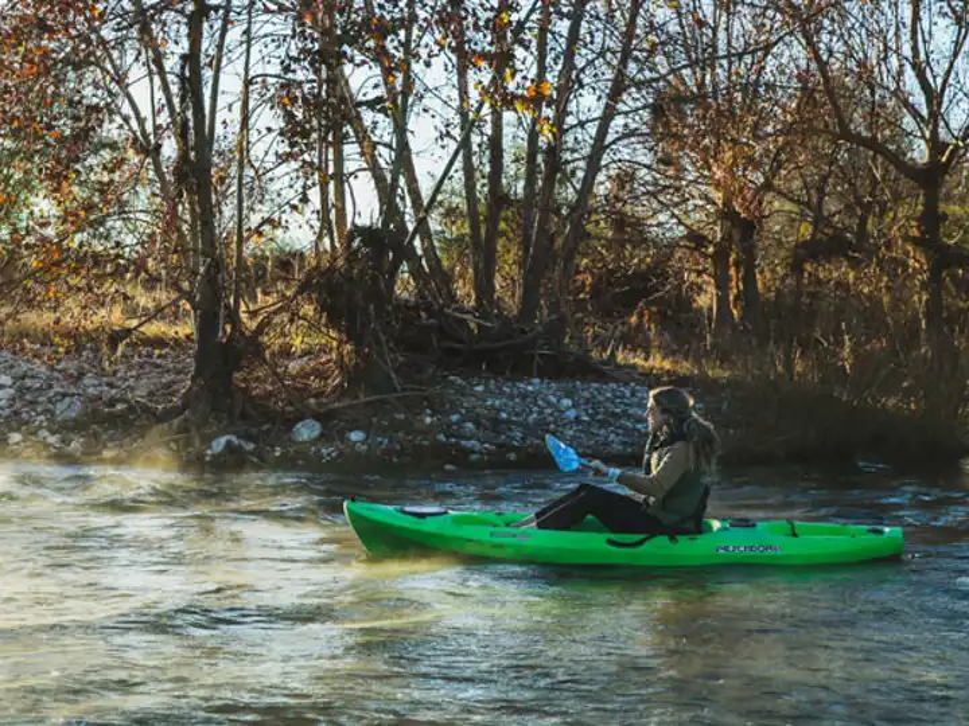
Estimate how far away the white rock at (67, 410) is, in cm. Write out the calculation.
Edges: (55, 408), (84, 408)
Real span ≈ 30.9 cm
Apparent span = 84 - 55 = 29 px
Focal length ≈ 1390 px
Distance from the camera = focal length · real span / apparent span = 1390 · 30.9 / 29 = 1481.1 cm
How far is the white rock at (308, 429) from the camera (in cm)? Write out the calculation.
Edges: (291, 430), (322, 430)
Real span ≈ 31.6 cm
Apparent span = 322 - 291 = 31 px
Distance from the camera = focal length · real span / apparent span = 1390 · 31.6 / 31 = 1416.9 cm
